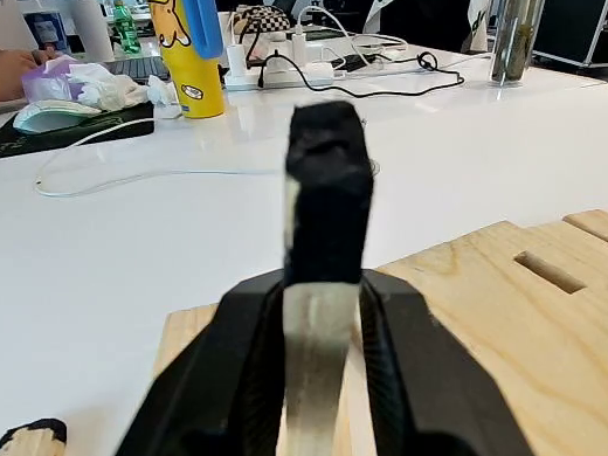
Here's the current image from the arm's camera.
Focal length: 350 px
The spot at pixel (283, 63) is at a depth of 74 centimeters.
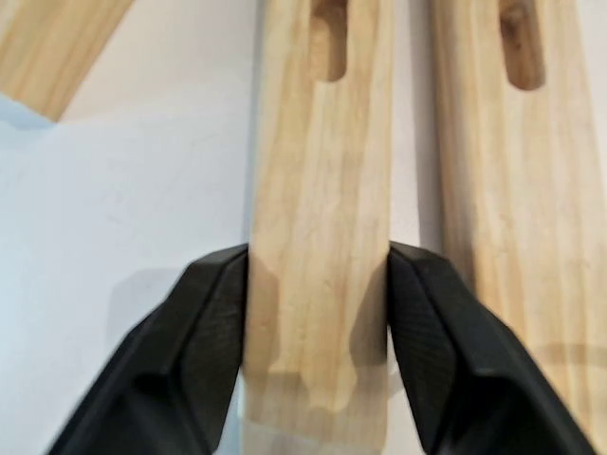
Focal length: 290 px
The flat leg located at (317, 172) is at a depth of 9 centimeters.
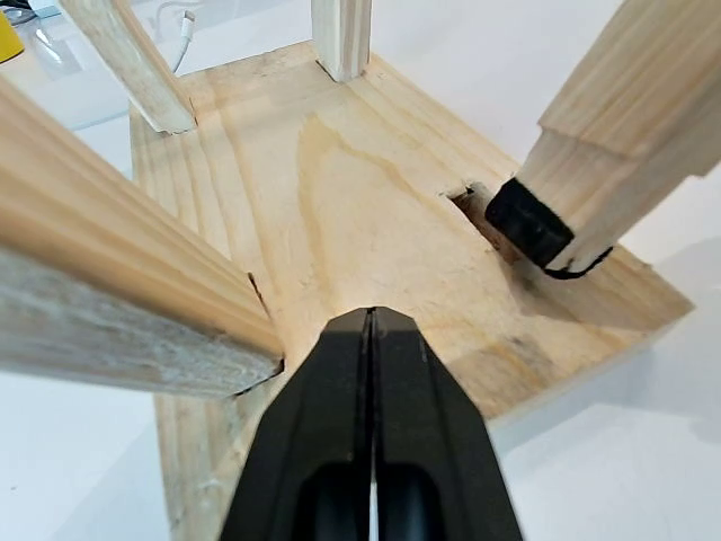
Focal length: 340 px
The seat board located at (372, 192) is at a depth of 13 centimeters.
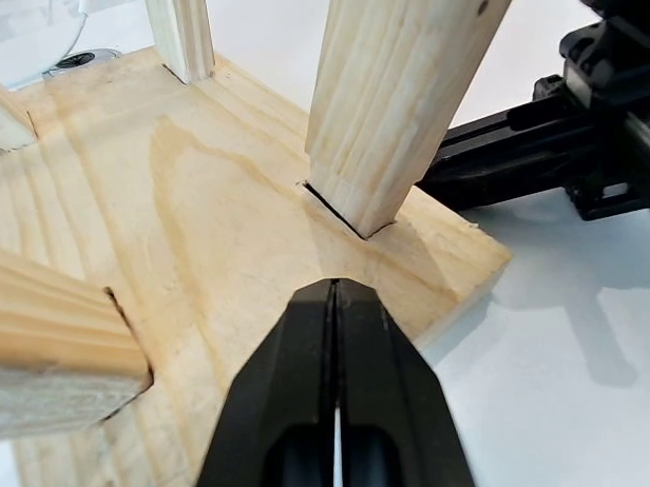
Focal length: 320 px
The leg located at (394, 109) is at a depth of 9 centimeters.
